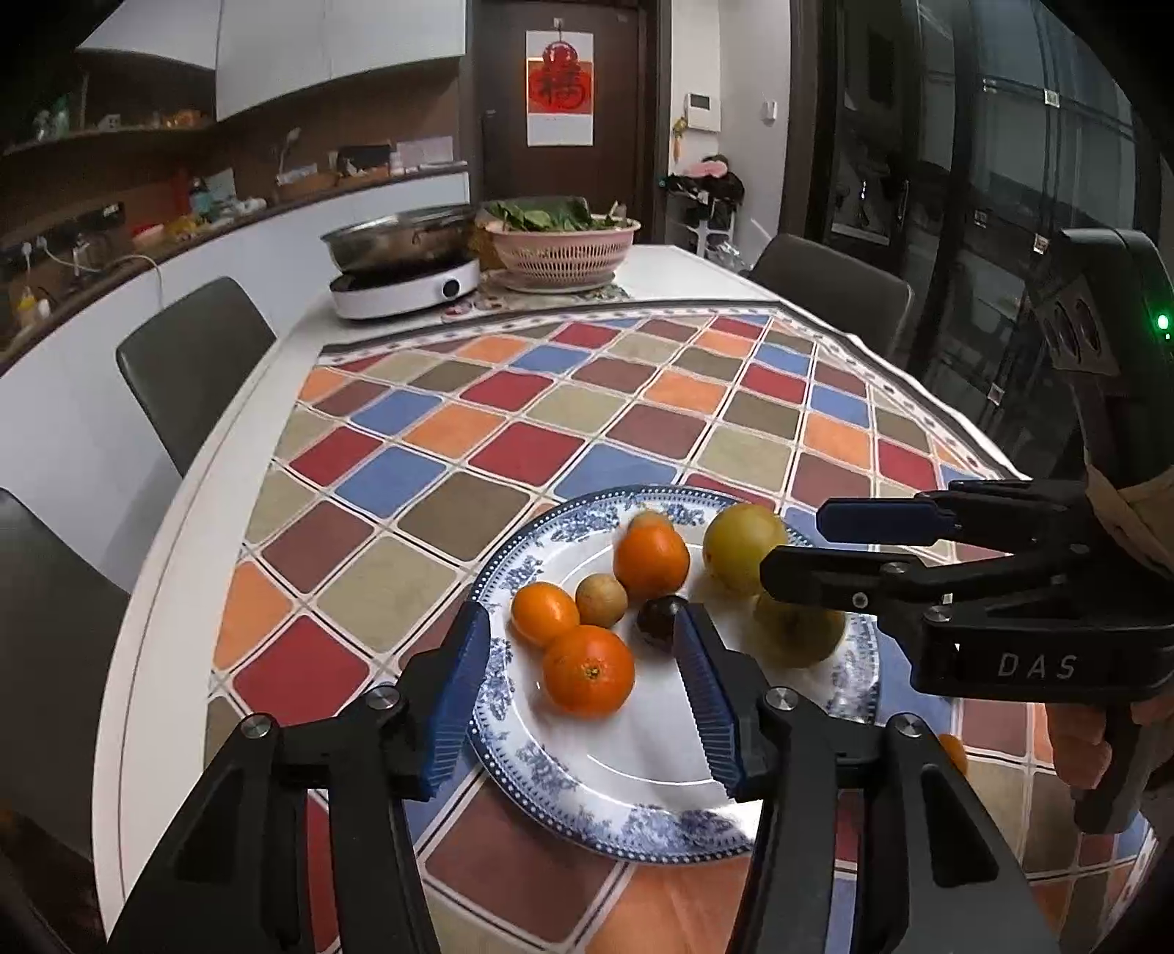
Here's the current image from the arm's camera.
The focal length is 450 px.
1. Looking at this image, is the large orange near (x=588, y=667) too wide for a gripper whose fingers open to 9 centimeters? Reply YES or NO.
NO
2. For reaching the dark purple fruit near (x=658, y=614), does the blue-and-white plate near (x=625, y=783) go up or down in the picture?
Up
3. where is the dark purple fruit near (x=658, y=614) relative to the large orange near (x=588, y=667) in camera left/right, up/down, forward/back terms? Use cm.
Right by 3.4 centimeters, up by 1.3 centimeters, forward by 3.5 centimeters
